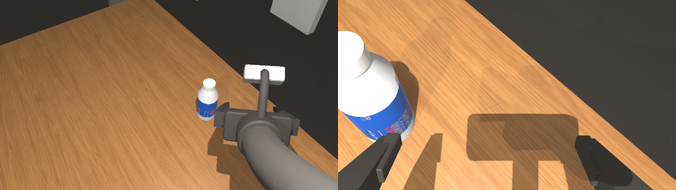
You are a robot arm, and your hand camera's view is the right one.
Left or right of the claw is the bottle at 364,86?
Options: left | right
left
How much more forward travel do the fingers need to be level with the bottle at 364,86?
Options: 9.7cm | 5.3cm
5.3cm
